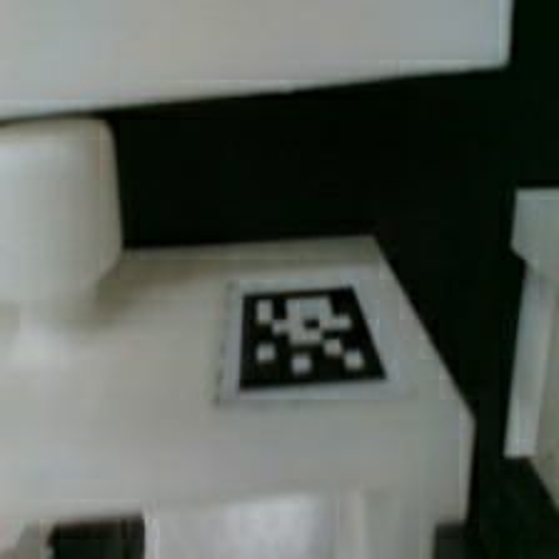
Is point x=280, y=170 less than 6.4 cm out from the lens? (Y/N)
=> N
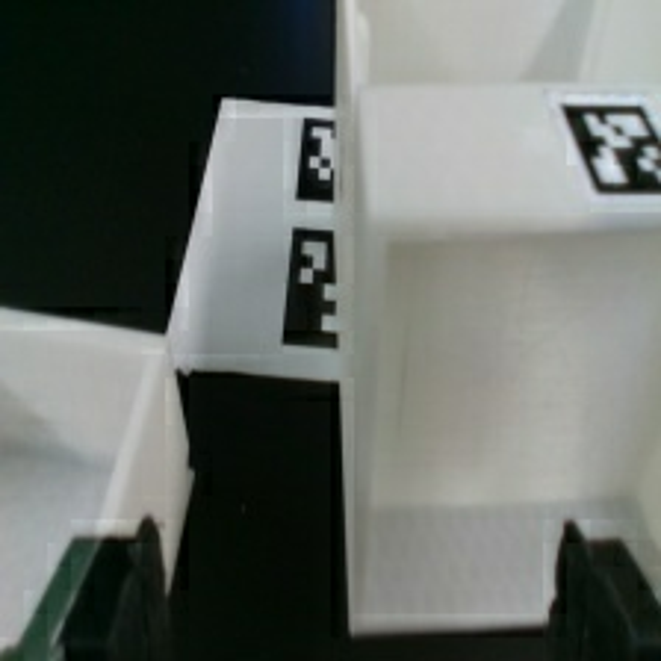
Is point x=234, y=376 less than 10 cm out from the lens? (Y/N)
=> N
